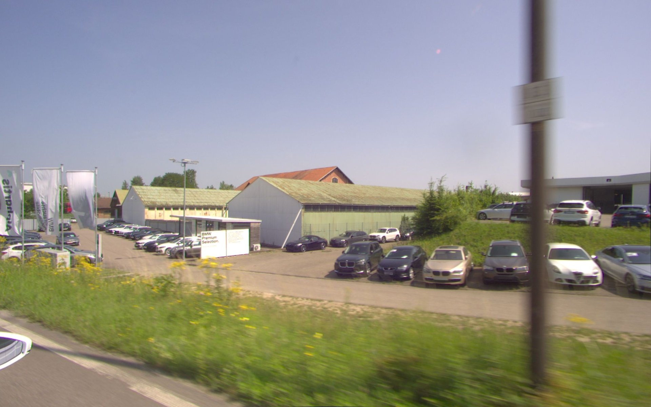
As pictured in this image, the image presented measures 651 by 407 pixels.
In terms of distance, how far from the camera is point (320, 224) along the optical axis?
35.5 m

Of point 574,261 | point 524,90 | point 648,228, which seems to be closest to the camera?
point 524,90

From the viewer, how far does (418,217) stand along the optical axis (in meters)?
26.5

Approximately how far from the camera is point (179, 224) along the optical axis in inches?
2095

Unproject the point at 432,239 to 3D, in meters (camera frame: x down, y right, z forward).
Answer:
(2.01, 7.43, 23.25)

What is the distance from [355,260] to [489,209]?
17146mm

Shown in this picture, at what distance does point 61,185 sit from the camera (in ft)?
61.0

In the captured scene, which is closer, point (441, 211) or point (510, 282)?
point (510, 282)

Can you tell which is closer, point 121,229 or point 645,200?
point 645,200

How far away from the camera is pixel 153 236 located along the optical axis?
34.8 metres

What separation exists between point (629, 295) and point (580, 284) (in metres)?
1.43

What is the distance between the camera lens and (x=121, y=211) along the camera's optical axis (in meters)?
74.9

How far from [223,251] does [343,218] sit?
15.3 m

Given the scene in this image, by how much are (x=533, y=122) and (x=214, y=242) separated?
26.1 meters

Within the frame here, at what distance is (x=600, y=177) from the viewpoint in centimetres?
4793

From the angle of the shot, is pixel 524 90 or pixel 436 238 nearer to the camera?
pixel 524 90

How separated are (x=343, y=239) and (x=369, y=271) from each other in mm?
14651

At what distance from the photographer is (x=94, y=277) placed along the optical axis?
7.63m

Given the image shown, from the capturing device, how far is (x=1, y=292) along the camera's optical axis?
5.91 metres

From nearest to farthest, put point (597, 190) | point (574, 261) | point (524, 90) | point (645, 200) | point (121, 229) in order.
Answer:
1. point (524, 90)
2. point (574, 261)
3. point (645, 200)
4. point (121, 229)
5. point (597, 190)

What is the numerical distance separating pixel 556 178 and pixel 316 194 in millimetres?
36048

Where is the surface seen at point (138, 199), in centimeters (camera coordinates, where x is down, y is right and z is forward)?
(-182, -3568, 6323)

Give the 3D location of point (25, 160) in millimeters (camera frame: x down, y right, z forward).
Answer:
(-2446, -15613, 17315)
